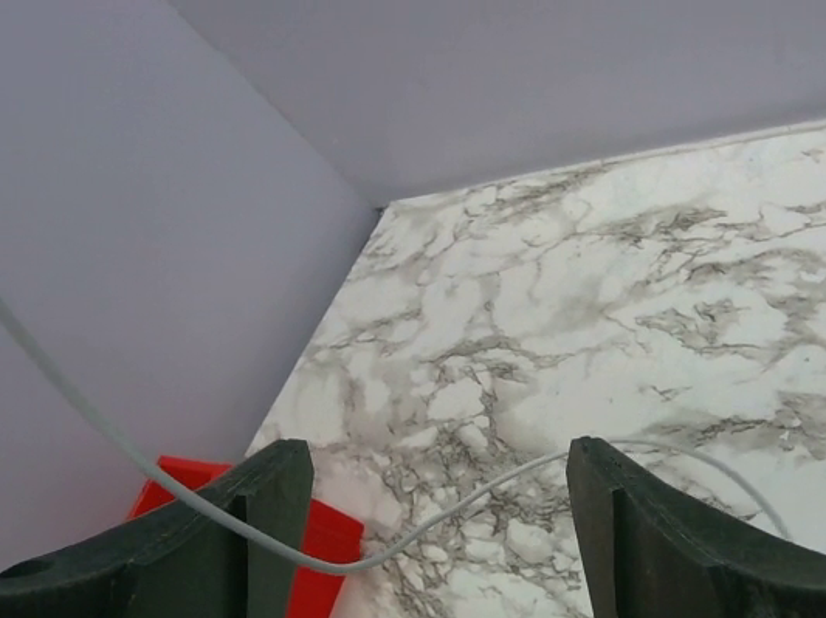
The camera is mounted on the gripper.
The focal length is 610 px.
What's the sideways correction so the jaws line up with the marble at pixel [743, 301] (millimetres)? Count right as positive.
189

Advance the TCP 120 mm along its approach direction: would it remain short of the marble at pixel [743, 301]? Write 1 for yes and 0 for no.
1

